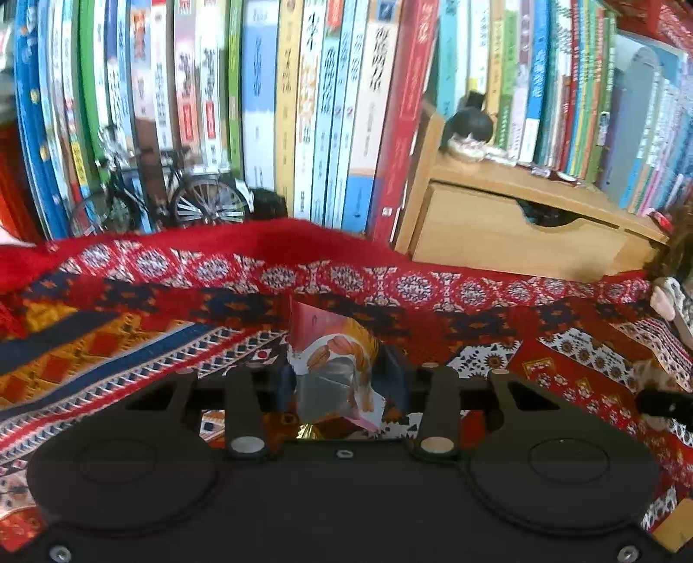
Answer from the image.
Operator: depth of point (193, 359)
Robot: Maybe 18.2 cm.
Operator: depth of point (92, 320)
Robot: Maybe 18.5 cm.
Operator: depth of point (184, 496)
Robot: Maybe 4.1 cm.
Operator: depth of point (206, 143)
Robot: Maybe 23.5 cm.
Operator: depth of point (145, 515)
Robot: Maybe 3.4 cm.
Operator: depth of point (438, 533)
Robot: Maybe 3.6 cm.
